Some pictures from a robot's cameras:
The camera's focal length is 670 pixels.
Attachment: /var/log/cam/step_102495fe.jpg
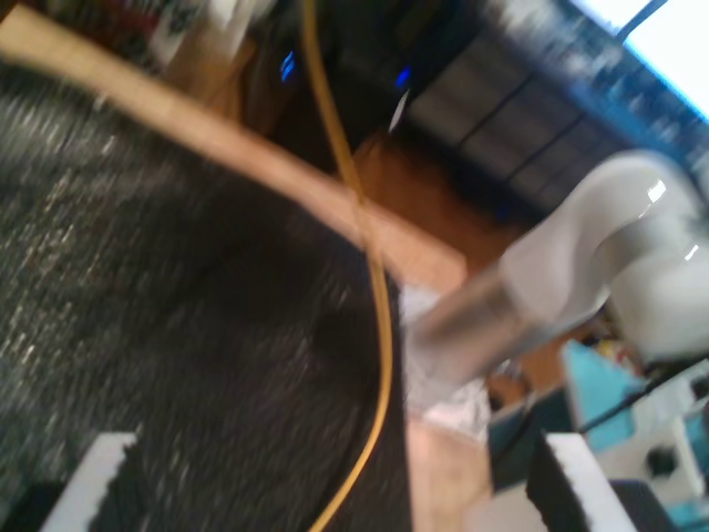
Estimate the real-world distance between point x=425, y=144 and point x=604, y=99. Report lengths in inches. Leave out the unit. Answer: 31.0
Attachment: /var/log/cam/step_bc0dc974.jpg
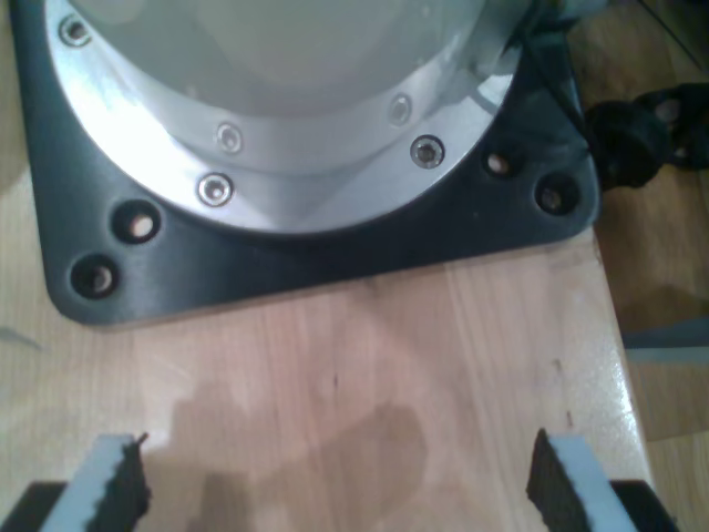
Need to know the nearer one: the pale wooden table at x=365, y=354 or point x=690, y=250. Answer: pale wooden table at x=365, y=354
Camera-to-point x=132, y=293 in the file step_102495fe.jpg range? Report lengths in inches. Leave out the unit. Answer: 18.6
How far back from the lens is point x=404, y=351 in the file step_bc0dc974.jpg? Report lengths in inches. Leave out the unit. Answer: 7.1
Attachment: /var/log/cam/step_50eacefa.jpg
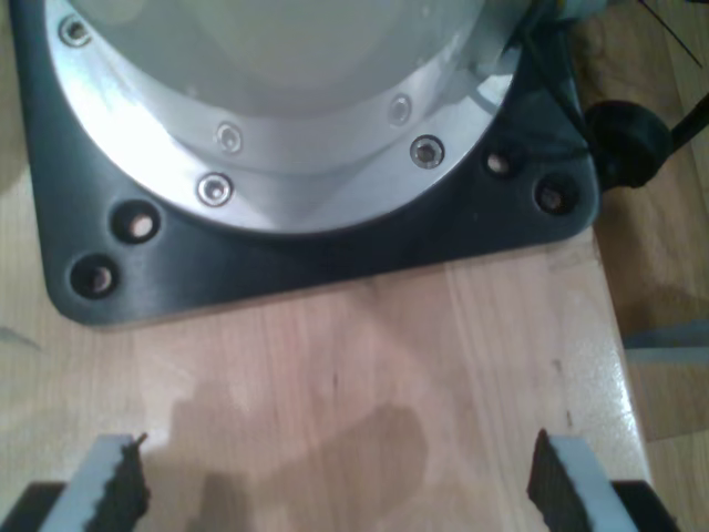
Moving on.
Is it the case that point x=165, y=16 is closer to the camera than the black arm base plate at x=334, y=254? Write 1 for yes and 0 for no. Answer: 1
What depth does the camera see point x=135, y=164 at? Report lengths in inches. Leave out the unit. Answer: 6.4
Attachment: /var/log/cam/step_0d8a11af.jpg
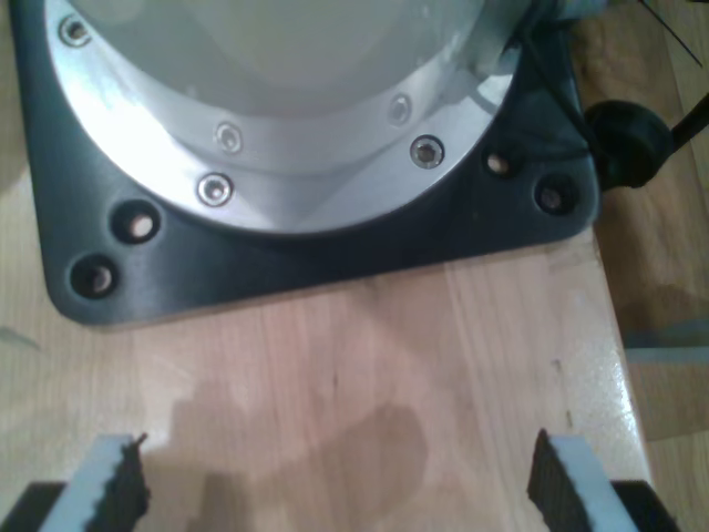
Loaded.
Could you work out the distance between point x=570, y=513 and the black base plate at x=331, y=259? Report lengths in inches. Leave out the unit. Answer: 3.1
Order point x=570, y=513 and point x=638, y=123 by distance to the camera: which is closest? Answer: point x=570, y=513
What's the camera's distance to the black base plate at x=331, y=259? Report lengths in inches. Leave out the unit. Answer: 6.4
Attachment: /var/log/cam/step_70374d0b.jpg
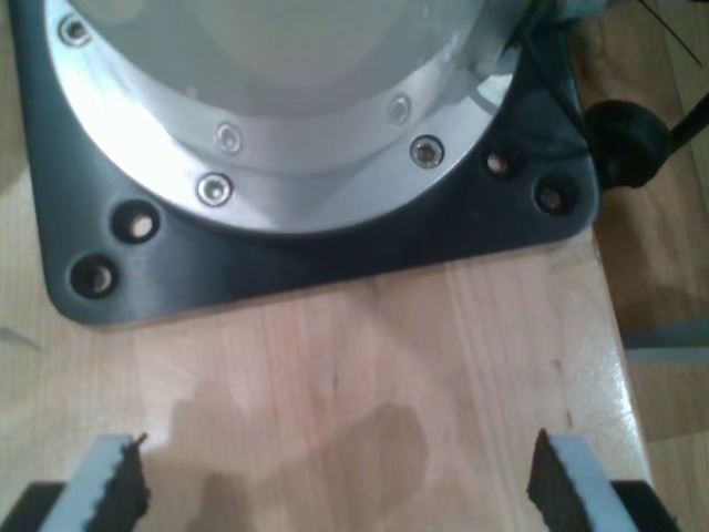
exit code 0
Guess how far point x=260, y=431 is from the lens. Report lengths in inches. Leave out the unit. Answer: 6.9
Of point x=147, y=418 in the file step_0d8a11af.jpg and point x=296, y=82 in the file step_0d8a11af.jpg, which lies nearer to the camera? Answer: point x=296, y=82 in the file step_0d8a11af.jpg
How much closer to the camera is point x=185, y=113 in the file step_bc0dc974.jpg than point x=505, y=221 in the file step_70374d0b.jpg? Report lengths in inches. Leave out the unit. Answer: 2.7
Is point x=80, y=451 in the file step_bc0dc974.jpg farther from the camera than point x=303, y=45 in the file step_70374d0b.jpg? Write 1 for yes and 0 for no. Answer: 1
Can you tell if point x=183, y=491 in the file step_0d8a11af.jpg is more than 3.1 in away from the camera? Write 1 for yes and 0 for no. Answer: 1
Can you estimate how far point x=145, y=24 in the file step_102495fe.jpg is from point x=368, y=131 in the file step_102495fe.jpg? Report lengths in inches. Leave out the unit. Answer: 32.9
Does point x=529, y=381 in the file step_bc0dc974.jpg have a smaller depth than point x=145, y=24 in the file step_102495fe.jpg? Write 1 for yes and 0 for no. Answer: 1
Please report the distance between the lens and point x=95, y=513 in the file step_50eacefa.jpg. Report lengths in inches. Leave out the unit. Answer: 4.1
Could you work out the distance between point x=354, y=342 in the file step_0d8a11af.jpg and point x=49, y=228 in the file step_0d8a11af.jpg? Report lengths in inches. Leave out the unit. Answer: 3.3
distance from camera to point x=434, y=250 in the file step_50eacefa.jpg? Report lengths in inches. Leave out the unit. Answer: 7.0
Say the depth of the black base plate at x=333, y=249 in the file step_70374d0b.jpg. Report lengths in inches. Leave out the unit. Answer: 6.4
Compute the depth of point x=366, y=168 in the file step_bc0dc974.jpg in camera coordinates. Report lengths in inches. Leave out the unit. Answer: 5.6
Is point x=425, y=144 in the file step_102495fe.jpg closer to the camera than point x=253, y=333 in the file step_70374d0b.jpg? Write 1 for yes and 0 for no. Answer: 0
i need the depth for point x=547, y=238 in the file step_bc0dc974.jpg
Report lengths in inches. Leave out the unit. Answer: 7.1
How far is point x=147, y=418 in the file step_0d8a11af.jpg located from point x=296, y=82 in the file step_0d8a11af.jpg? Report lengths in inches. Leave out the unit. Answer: 4.4
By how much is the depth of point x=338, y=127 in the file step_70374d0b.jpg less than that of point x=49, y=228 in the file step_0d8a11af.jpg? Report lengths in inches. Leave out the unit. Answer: 2.5
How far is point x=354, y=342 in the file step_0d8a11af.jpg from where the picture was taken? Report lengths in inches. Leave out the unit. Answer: 7.0
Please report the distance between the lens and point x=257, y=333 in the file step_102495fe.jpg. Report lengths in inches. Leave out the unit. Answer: 20.5
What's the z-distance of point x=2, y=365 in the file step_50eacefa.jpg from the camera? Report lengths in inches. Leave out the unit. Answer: 6.9
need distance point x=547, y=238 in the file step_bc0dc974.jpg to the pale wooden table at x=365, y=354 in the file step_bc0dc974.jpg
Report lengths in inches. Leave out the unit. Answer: 2.3
